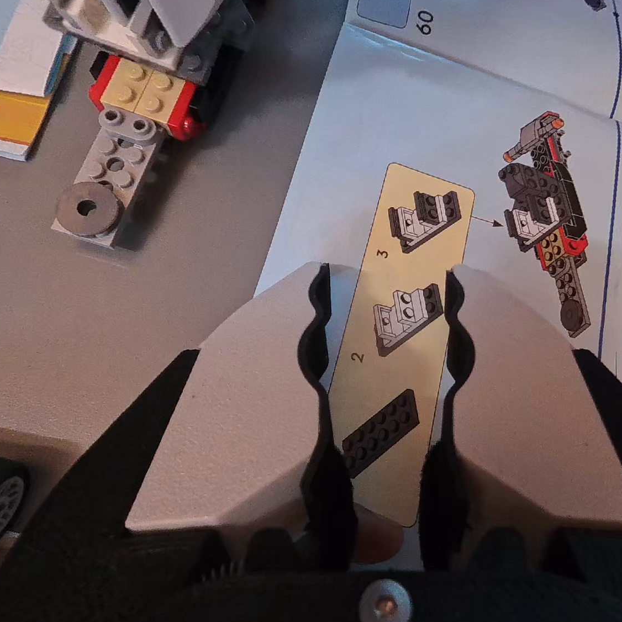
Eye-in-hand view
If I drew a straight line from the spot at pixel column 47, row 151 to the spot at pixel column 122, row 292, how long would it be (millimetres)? Approximately 52 millimetres.
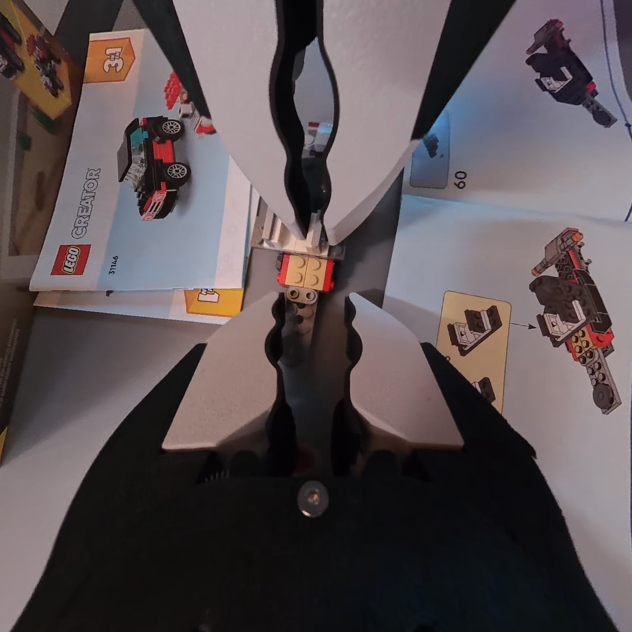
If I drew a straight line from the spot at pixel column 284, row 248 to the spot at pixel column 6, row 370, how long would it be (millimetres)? Approximately 166 millimetres.
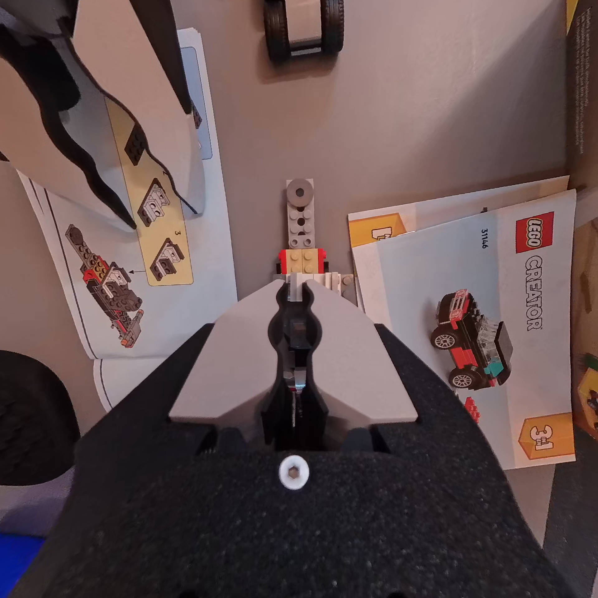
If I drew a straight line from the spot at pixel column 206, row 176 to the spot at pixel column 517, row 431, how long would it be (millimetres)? Approximately 284 millimetres.
